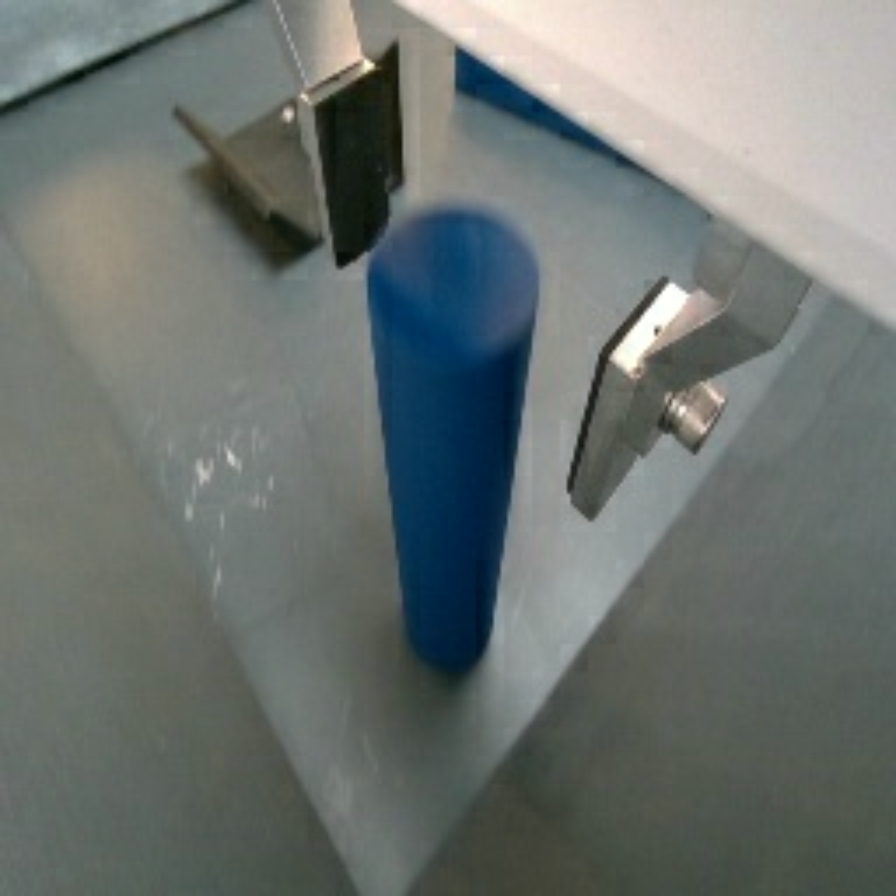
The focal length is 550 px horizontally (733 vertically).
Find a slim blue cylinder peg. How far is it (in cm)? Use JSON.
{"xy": [453, 295], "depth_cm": 12.2}
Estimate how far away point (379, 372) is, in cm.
13.3
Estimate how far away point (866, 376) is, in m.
0.248
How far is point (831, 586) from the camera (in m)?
0.177
